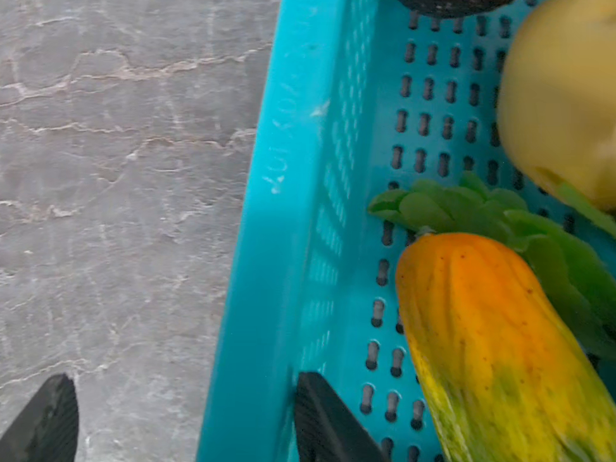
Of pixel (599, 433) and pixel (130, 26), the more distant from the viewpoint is pixel (130, 26).
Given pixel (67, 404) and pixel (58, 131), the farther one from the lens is pixel (58, 131).
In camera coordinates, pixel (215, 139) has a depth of 19.3 centimeters.
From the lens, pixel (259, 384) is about 8.9 centimeters away.
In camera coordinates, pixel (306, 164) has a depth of 9.3 centimeters.
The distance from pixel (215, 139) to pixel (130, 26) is 7.4 centimeters.
